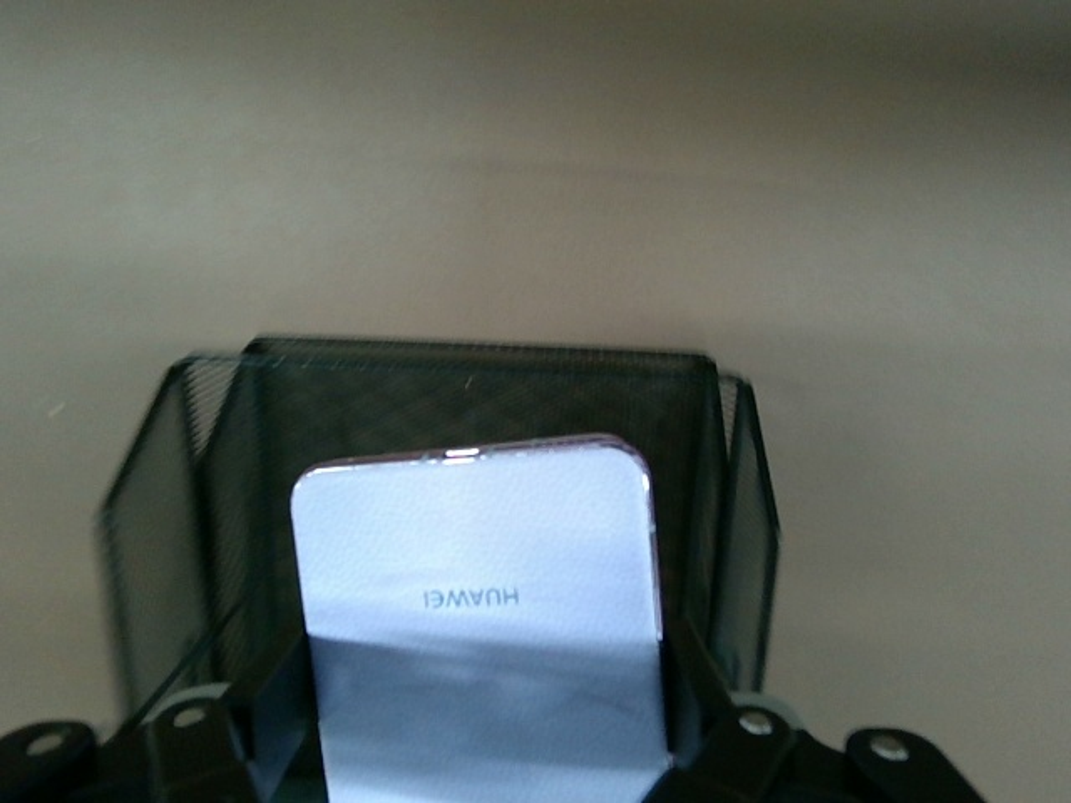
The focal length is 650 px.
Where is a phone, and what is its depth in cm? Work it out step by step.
Pixel: (481, 577)
Edges: (311, 643), (659, 614)
Apparent size = sqrt((659 - 311)^2 + (643 - 614)^2) = 349 px
Physical size ≈ 7.2 cm
Distance from the camera = focal length * physical size / apparent size = 650 * 7.2 / 349 = 13.4 cm
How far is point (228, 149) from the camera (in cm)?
31.7
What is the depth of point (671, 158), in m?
0.320
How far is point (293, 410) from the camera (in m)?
0.342
